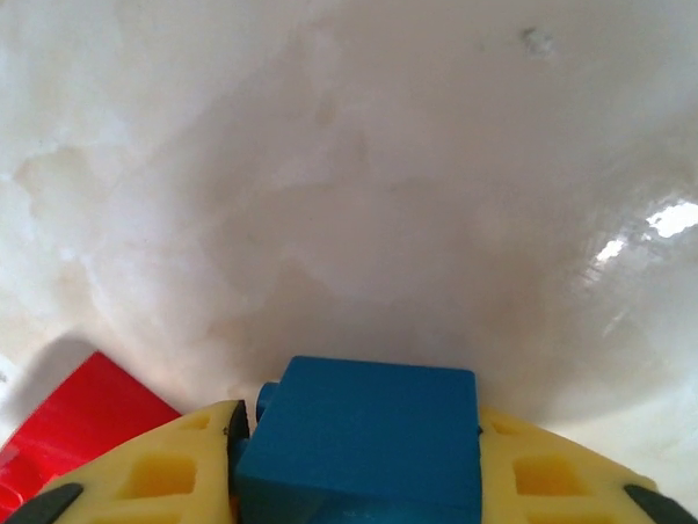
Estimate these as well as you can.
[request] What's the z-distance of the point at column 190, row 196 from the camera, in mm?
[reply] 87
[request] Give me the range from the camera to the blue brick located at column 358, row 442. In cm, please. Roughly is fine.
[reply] 8
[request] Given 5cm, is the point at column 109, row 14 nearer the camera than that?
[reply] No
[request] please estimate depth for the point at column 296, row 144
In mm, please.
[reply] 79
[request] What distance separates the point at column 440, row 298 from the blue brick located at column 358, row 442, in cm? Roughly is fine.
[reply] 3
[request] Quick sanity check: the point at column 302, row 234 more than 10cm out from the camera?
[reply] No
